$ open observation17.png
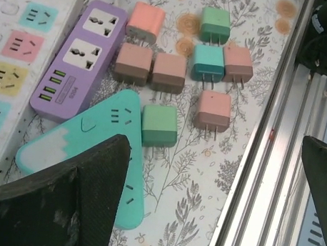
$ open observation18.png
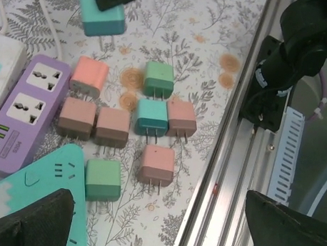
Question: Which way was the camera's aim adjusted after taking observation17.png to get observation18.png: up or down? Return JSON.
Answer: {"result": "up"}

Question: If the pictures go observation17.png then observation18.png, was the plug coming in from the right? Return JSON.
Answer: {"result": "yes"}

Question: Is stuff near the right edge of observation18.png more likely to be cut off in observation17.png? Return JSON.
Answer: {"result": "yes"}

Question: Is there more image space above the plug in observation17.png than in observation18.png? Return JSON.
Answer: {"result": "no"}

